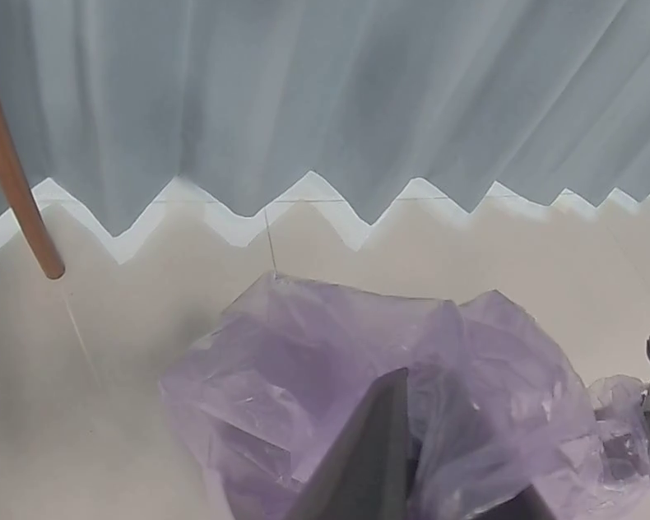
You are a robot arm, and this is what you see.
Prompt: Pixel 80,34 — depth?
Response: 31.6 cm

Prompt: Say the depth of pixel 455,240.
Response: 74.9 cm

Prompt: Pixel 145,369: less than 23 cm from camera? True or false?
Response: false

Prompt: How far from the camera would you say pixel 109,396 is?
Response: 48.9 cm

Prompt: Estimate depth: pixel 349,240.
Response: 69.6 cm

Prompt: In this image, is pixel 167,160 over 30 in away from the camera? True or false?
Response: false

